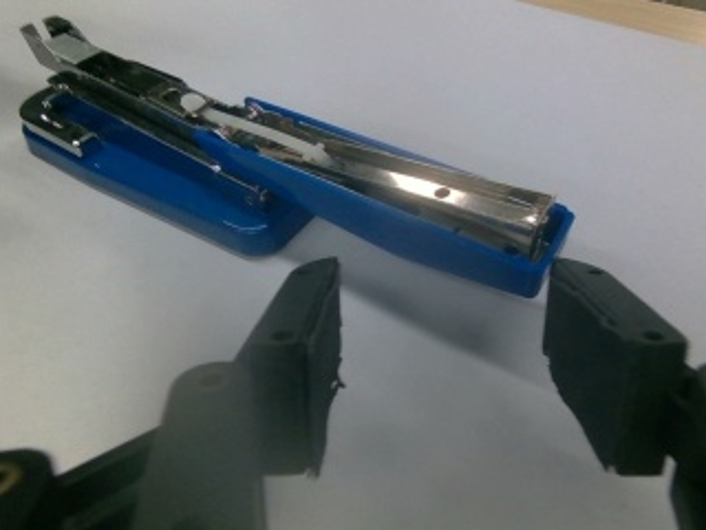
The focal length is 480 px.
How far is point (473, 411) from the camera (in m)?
0.123
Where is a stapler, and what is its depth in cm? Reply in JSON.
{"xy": [243, 168], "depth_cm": 14.9}
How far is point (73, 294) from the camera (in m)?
0.149
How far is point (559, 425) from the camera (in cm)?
12.0
